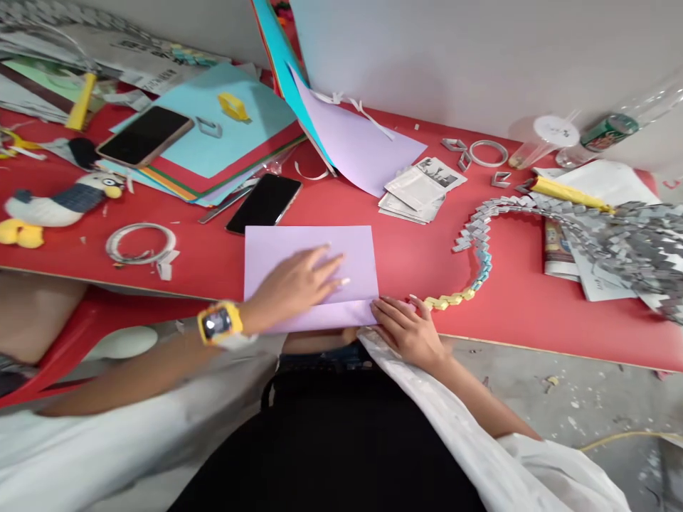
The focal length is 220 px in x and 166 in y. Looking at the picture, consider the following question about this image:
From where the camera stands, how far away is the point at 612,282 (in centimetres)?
34.3

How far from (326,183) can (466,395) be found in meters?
0.51

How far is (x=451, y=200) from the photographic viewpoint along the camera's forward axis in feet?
1.36

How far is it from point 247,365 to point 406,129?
2.359 feet

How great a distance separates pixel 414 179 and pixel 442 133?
0.19m

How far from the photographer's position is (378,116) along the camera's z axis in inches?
19.68

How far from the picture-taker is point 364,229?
40.7 cm

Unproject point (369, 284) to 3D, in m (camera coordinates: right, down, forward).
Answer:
(0.050, 0.064, 0.378)

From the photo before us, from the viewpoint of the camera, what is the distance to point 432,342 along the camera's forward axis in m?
0.31

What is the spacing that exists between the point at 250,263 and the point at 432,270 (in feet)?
1.02

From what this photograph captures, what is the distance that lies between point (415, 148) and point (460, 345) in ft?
3.38

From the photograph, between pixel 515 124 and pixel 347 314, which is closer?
pixel 347 314

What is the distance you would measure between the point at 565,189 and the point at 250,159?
0.62 meters

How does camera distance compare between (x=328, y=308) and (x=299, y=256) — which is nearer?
(x=299, y=256)

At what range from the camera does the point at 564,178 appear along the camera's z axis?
1.319ft

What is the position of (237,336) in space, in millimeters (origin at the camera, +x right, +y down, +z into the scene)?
(-103, 109, 247)

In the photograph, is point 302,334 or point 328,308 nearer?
point 328,308

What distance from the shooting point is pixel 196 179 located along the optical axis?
0.45 metres

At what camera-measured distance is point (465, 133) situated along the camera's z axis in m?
0.47

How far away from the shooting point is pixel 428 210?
410 mm

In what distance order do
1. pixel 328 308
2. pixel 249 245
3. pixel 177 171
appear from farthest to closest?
pixel 177 171, pixel 249 245, pixel 328 308

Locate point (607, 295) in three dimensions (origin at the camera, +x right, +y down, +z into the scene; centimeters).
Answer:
(50.5, 10.1, 34.0)

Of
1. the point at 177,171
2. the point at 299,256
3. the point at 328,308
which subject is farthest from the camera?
the point at 177,171
